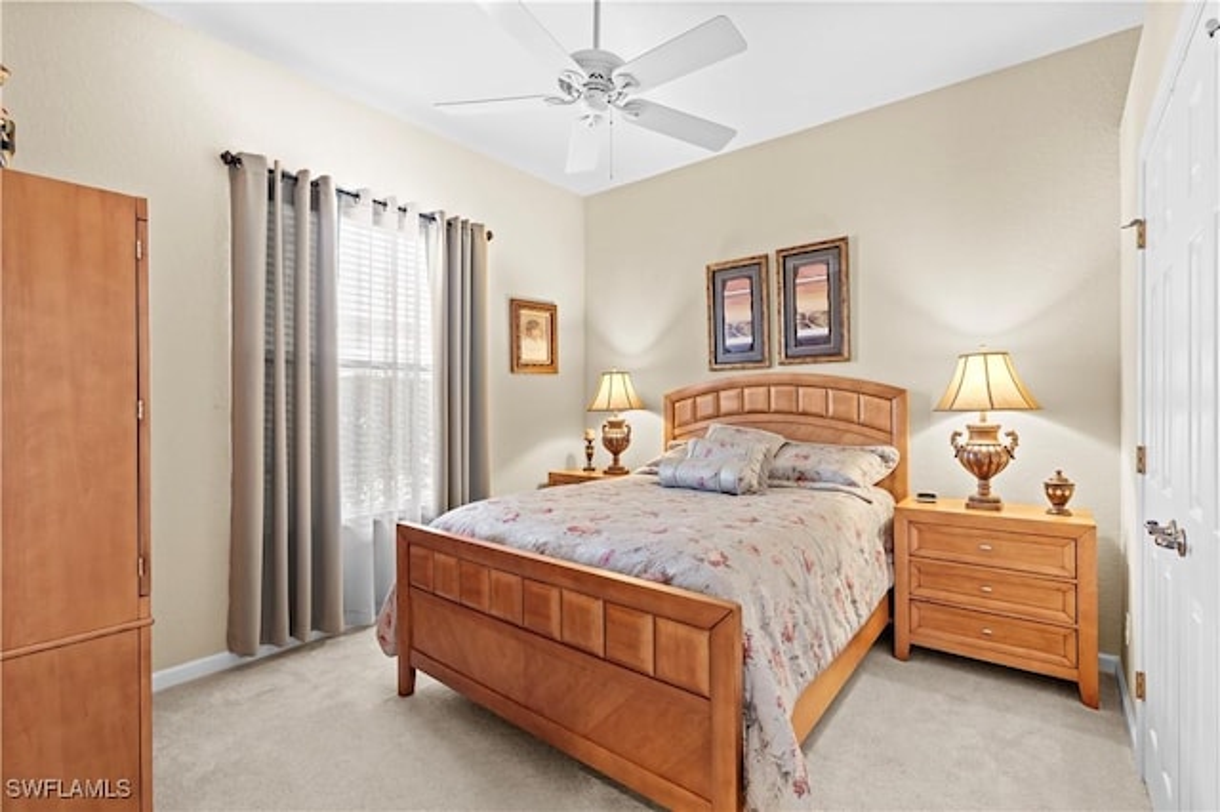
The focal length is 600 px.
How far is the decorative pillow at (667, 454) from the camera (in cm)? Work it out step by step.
Opposite edges: (642, 474), (688, 441)
Actual size ≈ 34.9 cm
Apparent size = √((688 - 642)² + (474 - 441)²) = 57 px
Depth = focal length × actual size / apparent size = 600 × 34.9 / 57 = 367.4 cm
